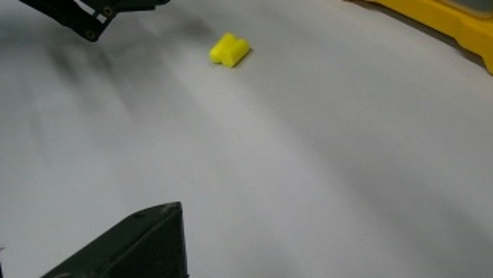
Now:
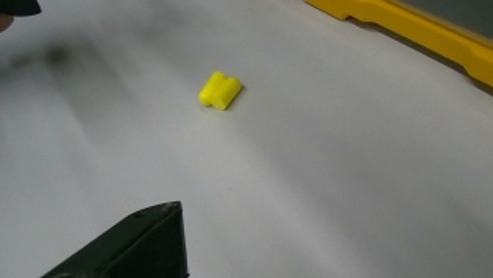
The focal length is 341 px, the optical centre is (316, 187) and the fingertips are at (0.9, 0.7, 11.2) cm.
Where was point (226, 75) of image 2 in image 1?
[237, 37]
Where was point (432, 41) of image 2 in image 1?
[427, 15]
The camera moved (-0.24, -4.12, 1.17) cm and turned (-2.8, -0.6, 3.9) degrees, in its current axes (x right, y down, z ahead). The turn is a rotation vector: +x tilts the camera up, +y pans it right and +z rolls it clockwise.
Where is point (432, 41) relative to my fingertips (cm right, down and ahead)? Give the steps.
Same point in image 1: (427, 15)
Lens distortion: small
Corrected for the turn = (427, 15) rotated by (2.8, 0.6, -3.9) degrees = (421, -15)
Disparity in y = -15 - 41 = -56 px
Pixels from centre = -15 - 187 = -202 px
Depth = (focal length * move down - pixels from centre * move ahead) / disparity = (341 * (-4.12) - (-202) * 1.17) / (-56) = (-1404.92 - (-236.34)) / (-56) = -1168.58 / (-56) = 20.9 cm
Right of the camera = (x - centre x) * depth / focal length = (432 - 316) * 20.9 / 341 = 7.1 cm
Down from the camera = (y - centre y) * depth / focal length = (41 - 187) * 20.9 / 341 = -8.9 cm
Offset = (right, down, depth) - fingertips = (7.1, -8.9, 20.9) - (0.9, 0.7, 11.2) = (6.2, -9.6, 9.7) cm
Between the fingers? no
